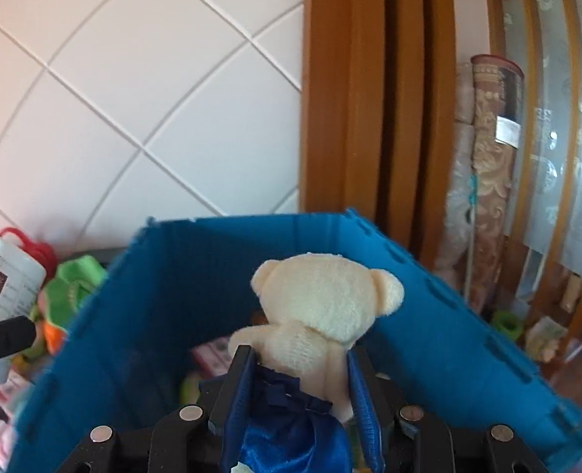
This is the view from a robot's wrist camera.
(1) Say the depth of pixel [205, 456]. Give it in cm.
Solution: Pixel [205, 456] sits about 5.9 centimetres away.
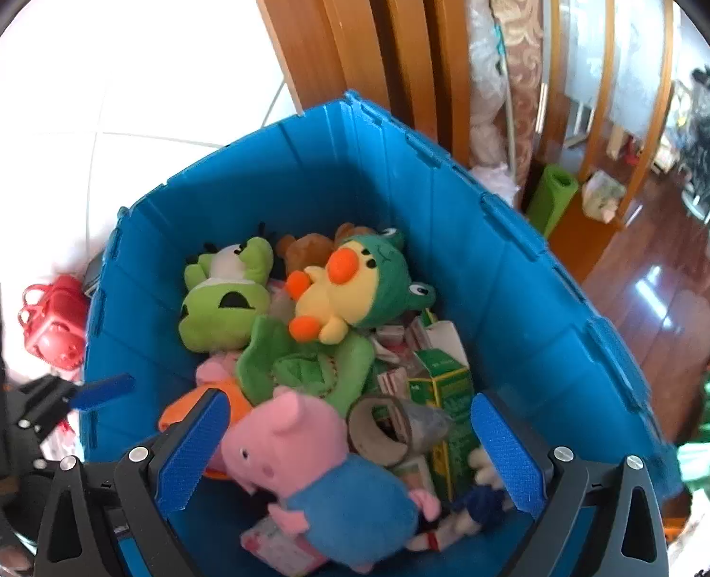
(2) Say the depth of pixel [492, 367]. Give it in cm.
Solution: Pixel [492, 367] sits about 25.4 centimetres away.
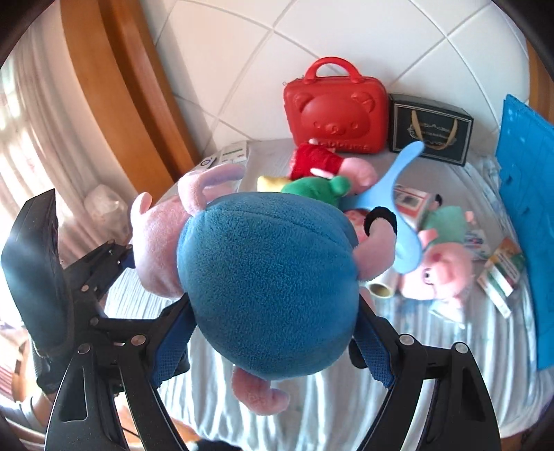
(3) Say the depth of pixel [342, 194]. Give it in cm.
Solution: Pixel [342, 194] sits about 34.5 centimetres away.
